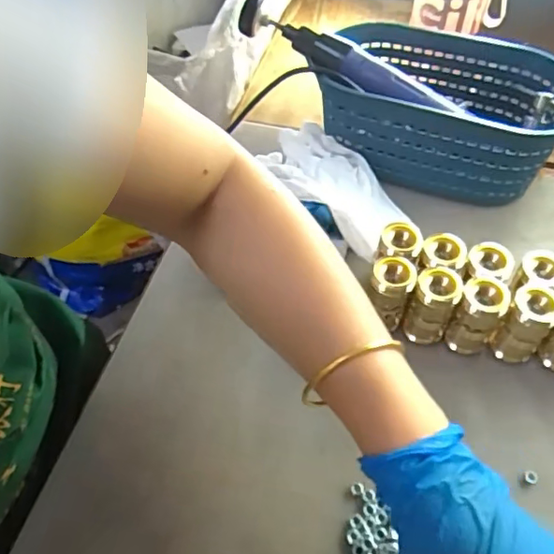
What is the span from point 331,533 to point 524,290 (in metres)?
0.206

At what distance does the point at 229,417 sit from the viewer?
1.264 ft

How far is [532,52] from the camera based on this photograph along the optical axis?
0.499 meters

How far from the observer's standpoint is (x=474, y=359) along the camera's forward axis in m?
0.415

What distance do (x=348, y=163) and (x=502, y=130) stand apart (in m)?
0.132

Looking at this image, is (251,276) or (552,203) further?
(552,203)

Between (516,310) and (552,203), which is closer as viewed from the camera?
(516,310)

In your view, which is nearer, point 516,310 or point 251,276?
point 251,276

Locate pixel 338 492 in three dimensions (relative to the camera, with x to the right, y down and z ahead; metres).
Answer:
(0.039, 0.138, 0.355)

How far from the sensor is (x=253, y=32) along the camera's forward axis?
0.517m

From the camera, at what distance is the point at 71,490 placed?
36.3 cm

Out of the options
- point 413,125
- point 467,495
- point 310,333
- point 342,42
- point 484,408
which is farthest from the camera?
point 342,42

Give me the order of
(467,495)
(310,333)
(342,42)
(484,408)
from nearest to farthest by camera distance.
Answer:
(467,495)
(310,333)
(484,408)
(342,42)

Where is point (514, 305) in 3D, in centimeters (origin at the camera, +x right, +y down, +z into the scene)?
(16.5, 2.0, 38.0)

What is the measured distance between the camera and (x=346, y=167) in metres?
0.495

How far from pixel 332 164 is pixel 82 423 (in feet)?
0.977

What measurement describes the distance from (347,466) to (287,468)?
0.129 ft

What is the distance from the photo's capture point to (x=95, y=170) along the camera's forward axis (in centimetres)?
87.6

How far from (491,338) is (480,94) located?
0.273 metres

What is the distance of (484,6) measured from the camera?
0.551m

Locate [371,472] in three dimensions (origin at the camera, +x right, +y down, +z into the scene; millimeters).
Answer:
(45, 92, 263)

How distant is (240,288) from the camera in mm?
324

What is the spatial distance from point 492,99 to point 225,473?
0.444 metres
